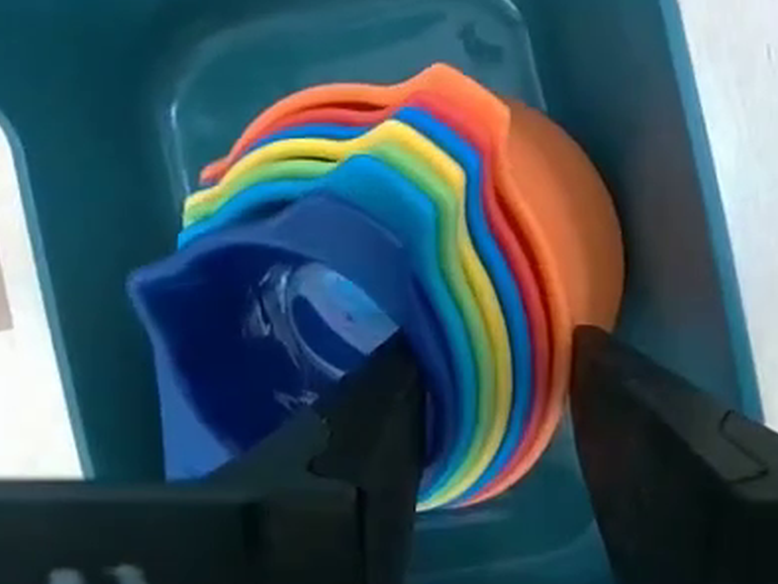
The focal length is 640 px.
If I tell you to grab whichever is farther right in the image, which do you take, the measuring cups seen at (452, 183) or the dark blue cup seen at (264, 351)?

the measuring cups

If a sheet slid horizontally across the camera's lens and covered the nested rims seen at (480, 351) before the dark blue cup seen at (264, 351), which side did it come in from, right or left?

right

Would the dark teal basket seen at (16, 64) get closer to the centre if the camera's view shifted left?

yes

